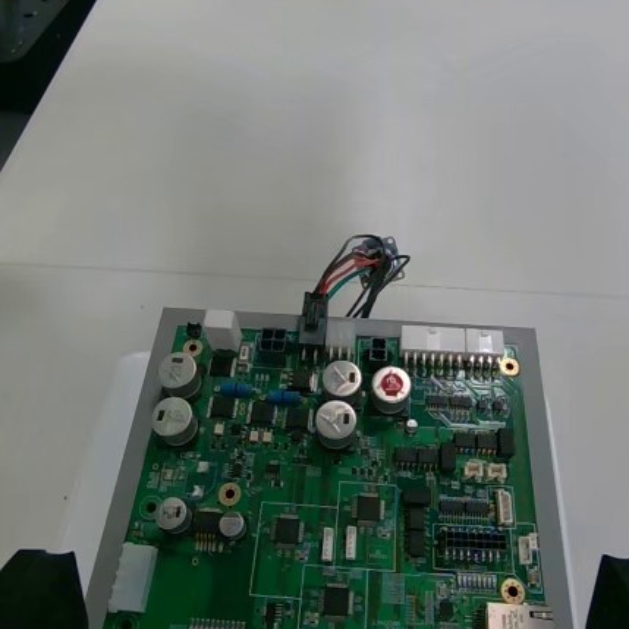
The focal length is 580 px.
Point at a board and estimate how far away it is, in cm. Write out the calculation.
Position in the image: (424, 532)
Endpoints: (138, 485), (534, 511)
Span in pixels = sqrt((534 - 138)^2 + (511 - 485)^2) = 397 px
Actual span ≈ 17.3 cm
Distance from the camera = focal length * actual span / span in pixels = 580 * 17.3 / 397 = 25.3 cm
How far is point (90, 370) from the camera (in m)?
0.430
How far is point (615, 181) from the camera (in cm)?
55.1
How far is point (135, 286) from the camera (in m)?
0.476
